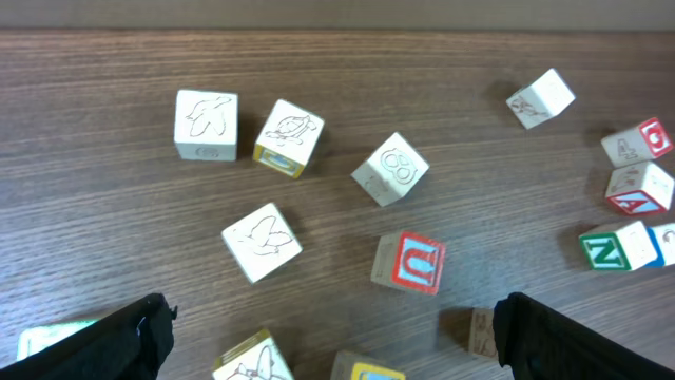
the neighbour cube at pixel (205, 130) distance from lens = 17.8 cm
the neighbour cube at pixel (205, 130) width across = 3.0 cm
